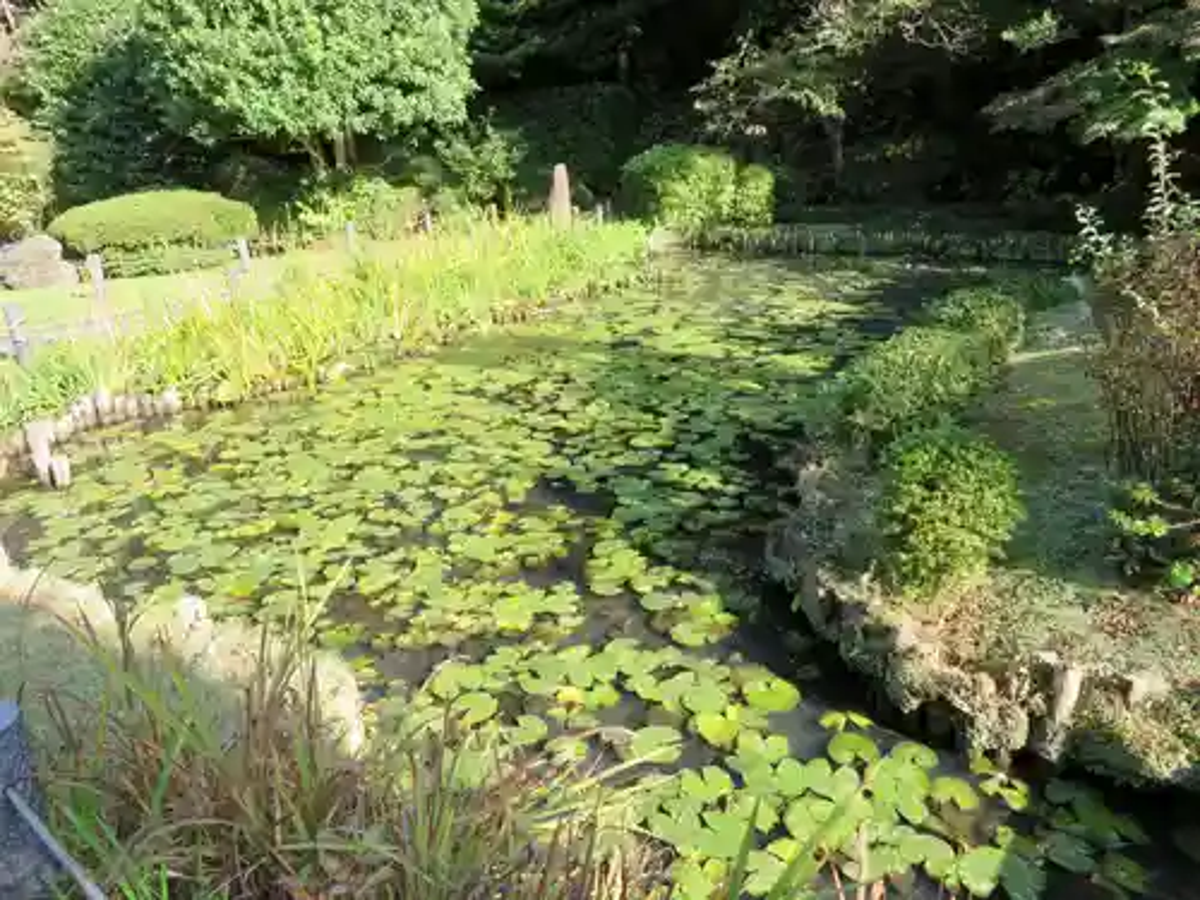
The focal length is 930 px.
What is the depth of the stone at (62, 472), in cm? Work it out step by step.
Opposite edges: (59, 453), (63, 487)
True span ~ 22.6 cm
Span in pixels = sqrt((63 - 59)**2 + (487 - 453)**2) = 34 px
Distance = focal length * true span / span in pixels = 930 * 22.6 / 34 = 618.2 cm
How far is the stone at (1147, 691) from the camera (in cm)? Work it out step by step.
Opposite edges: (1127, 689), (1170, 689)
True span ~ 14.5 cm
Span in pixels = 1170 - 1127 = 43 px
Distance = focal length * true span / span in pixels = 930 * 14.5 / 43 = 313.6 cm
